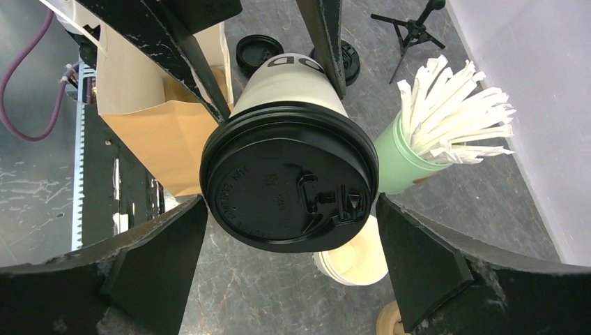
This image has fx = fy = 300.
### Within 5 cm, is the end effector aimed at the black lid at pixel [290, 160]?
Yep.

### What is the distance between the camera and the white coffee cup at pixel [353, 264]?
46.3 cm.

### Based on this wrist cam shot, is the white coffee cup at pixel [353, 264] left of where the TCP is now?
Nope.

### Advance the TCP 5 cm along its approach direction: would it remain short of the bag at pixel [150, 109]?
Yep.

### Does the bag lie left or right of the jaws?
Left.

